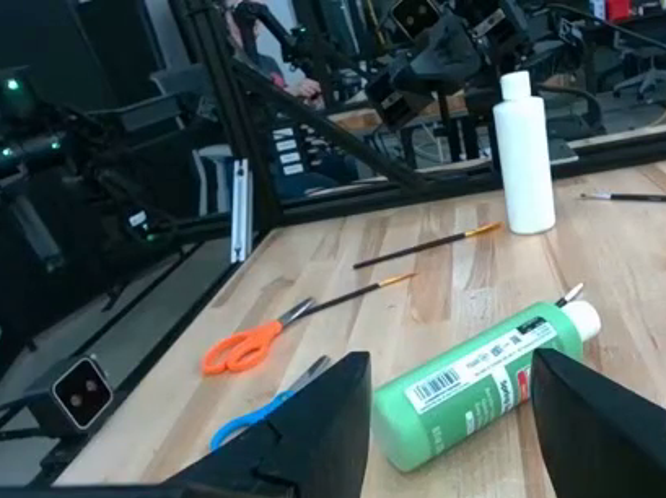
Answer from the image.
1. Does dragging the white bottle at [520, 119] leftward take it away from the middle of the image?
No.
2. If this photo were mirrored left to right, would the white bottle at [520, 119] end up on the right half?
No.
